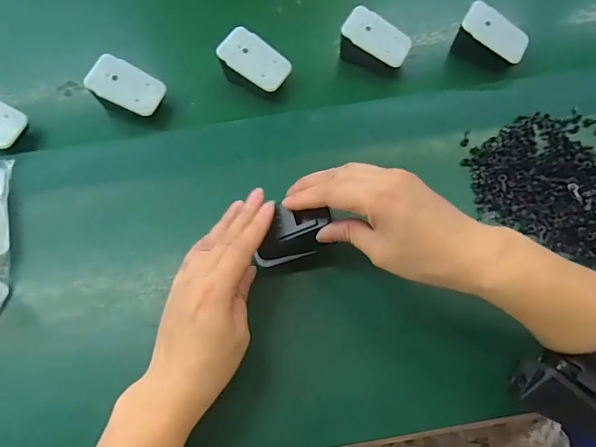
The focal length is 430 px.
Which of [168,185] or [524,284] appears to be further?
[168,185]

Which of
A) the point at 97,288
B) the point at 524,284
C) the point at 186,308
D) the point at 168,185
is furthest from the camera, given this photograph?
the point at 168,185

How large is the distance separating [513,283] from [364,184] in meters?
0.105

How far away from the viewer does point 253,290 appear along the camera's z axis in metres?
0.337

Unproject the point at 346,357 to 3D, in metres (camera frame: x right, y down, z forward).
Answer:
(0.040, 0.112, 0.361)

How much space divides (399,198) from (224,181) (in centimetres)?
19.1

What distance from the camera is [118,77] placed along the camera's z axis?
40.2cm

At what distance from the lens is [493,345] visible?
33.5 cm

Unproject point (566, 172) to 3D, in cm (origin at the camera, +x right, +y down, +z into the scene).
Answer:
(23.7, -4.5, 38.4)

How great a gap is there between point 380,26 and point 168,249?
297 millimetres

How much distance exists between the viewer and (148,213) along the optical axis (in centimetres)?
38.0

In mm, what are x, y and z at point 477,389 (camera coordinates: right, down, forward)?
(143, 133, 345)

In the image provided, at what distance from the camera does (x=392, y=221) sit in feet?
0.873

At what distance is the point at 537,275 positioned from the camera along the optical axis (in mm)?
249

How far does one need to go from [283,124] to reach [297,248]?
138mm

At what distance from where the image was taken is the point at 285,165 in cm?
41.2

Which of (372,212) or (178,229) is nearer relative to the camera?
(372,212)

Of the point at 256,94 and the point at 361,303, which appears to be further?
the point at 256,94

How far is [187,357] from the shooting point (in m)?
0.270

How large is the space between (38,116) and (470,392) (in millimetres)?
474

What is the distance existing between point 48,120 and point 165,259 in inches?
7.91

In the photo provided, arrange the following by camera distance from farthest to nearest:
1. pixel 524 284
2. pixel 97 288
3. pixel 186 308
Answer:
1. pixel 97 288
2. pixel 186 308
3. pixel 524 284

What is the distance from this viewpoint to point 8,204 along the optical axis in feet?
1.207
